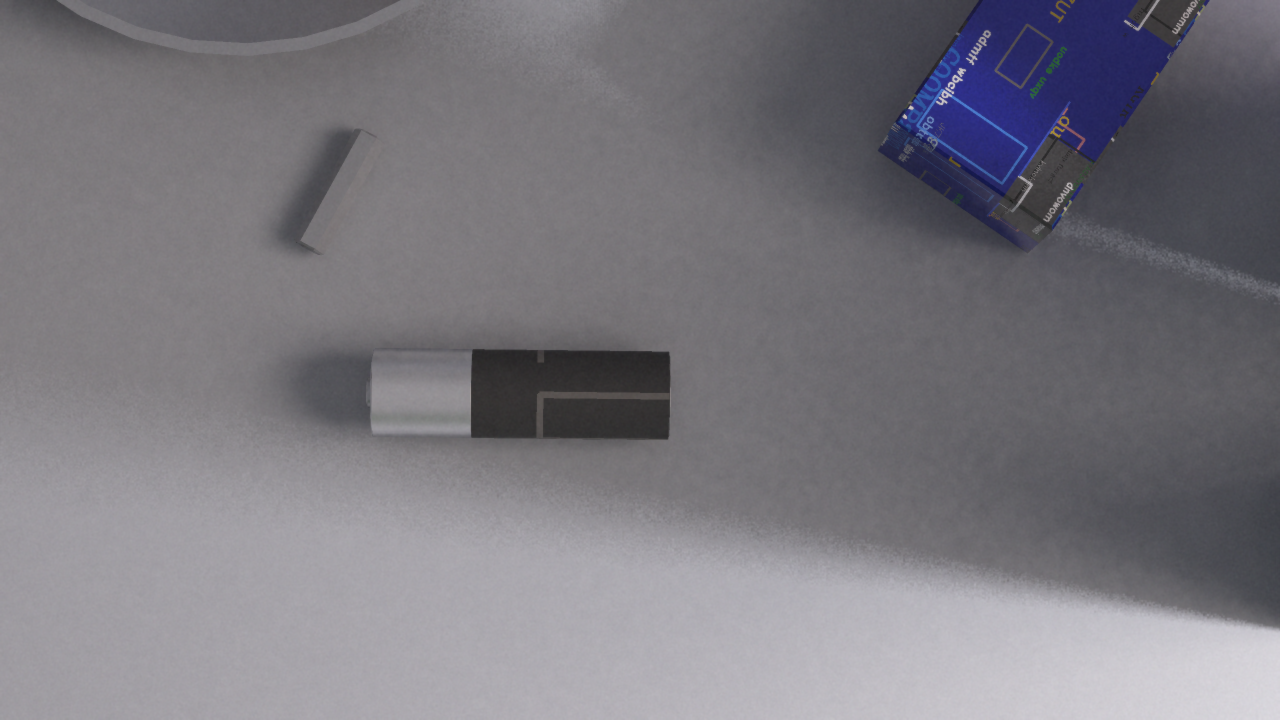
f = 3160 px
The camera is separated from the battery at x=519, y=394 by 73.3 centimeters.
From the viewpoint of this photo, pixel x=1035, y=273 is 76.0 centimeters away.
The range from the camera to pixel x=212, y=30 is 74.0 centimeters.
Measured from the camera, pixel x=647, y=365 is 73.7 centimeters away.
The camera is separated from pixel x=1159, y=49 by 72.6 centimeters.
